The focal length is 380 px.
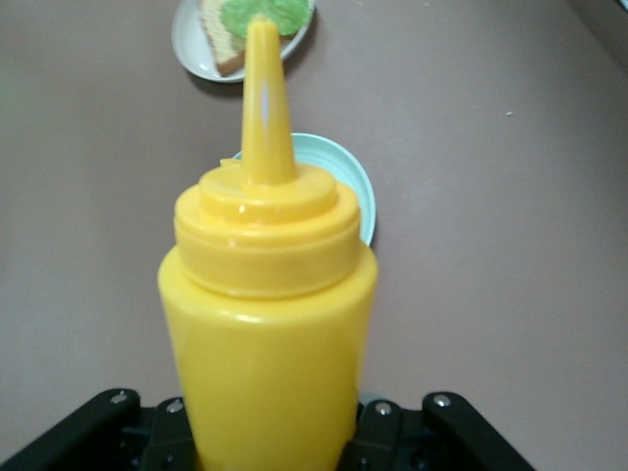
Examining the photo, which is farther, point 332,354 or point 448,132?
point 448,132

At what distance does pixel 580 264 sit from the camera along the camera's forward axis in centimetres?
34.5

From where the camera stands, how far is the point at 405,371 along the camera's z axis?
36.0cm

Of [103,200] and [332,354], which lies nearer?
[332,354]

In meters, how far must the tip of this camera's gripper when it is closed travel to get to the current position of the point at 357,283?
0.07

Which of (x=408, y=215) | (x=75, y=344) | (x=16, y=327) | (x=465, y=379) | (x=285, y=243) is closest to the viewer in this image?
(x=285, y=243)

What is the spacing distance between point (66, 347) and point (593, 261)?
0.58 metres

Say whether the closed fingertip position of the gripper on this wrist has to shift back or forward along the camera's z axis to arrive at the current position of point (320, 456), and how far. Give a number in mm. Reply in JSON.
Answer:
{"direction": "back", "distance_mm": 77}

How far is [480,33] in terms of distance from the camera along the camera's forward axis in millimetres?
428

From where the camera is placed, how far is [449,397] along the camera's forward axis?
10.5cm

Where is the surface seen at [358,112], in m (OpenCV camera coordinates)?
(0.049, -0.145, 0.442)

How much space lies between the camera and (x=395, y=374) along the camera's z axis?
361 mm

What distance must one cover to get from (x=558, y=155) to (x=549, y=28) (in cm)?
15.0

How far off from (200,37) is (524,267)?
0.49m

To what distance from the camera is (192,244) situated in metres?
0.07

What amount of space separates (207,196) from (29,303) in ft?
1.84

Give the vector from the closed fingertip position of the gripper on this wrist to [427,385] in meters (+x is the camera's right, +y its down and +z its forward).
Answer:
(0.114, 0.078, 0.188)

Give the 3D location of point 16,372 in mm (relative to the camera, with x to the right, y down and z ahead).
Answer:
(-378, 170, 473)

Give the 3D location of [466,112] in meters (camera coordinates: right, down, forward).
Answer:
(0.163, -0.135, 0.409)

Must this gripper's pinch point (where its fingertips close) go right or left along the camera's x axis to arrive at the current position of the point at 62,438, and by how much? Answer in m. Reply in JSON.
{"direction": "left", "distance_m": 0.049}

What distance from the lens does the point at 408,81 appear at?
435mm

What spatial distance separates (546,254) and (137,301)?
447mm

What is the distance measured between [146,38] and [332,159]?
373 millimetres

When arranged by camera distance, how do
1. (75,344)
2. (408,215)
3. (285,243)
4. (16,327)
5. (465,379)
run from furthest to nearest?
(16,327) → (75,344) → (408,215) → (465,379) → (285,243)

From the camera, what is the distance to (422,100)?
42.5 centimetres

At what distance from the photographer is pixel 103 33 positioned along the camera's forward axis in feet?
1.94

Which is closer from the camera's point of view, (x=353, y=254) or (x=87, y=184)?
(x=353, y=254)
